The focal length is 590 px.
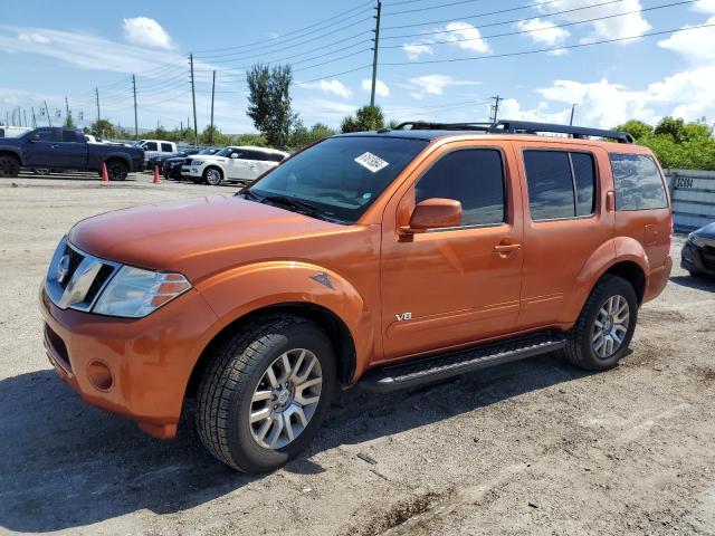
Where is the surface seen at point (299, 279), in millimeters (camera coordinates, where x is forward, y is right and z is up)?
(2967, -290, -59)

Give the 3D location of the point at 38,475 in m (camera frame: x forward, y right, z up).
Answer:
(2.94, -1.60, -1.04)

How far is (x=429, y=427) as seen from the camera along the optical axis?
3.77 meters

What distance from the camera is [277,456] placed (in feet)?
10.2

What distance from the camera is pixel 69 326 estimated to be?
2.74m

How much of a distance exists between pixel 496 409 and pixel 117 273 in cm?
269

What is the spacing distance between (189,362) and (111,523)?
0.79 m

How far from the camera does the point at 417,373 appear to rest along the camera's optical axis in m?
3.51

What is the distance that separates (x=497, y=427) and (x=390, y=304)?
1191mm

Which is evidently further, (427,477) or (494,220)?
(494,220)

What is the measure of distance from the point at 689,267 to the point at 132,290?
30.3ft

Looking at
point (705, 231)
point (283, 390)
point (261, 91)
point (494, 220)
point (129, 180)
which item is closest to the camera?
point (283, 390)

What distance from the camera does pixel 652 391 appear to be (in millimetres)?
4609

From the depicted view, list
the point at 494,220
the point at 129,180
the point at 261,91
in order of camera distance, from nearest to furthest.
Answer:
the point at 494,220 < the point at 129,180 < the point at 261,91

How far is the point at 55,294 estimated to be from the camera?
3.04 m

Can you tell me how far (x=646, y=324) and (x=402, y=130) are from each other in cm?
391

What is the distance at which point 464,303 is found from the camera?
375cm

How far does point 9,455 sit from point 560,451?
3092mm

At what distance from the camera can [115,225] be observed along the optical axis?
10.4 ft

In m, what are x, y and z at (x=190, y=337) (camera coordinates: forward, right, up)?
(2.67, -0.76, -0.32)

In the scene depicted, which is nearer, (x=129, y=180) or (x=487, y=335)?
(x=487, y=335)

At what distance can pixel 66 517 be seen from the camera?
2652 mm

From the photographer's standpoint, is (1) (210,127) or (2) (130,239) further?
(1) (210,127)
